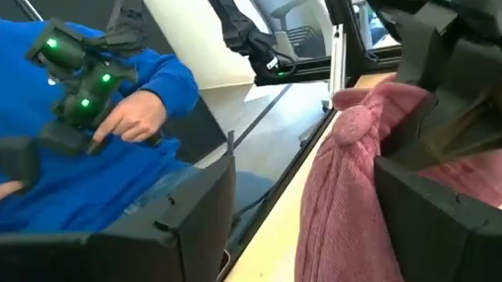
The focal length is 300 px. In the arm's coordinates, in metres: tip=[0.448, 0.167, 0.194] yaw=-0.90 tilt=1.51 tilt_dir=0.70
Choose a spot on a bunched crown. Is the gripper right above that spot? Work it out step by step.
Bunched crown: pixel (342, 179)
Where the gripper would land: (311, 179)
Offset right in the picture ~ 0.010 m
Offset up in the picture ~ -0.008 m
Picture right, in the arm's axes = (cos(yaw), sin(yaw)) = (cos(-0.90), sin(-0.90)) = (0.622, -0.783)
Picture up, in the arm's axes = (-sin(yaw), cos(yaw)) = (0.783, 0.622)
Move = offset right * picture right + offset up * picture up = 0.010 * (0.622, -0.783) + (-0.008) * (0.783, 0.622) = (0.000, -0.013) m
Target = tip + move = (0.448, 0.167) + (0.000, -0.013) = (0.448, 0.154) m
Distance to move = sqrt(0.000**2 + (-0.013)**2) = 0.013 m
Lined up (within 0.02 m)? 0.013 < 0.02, so yes
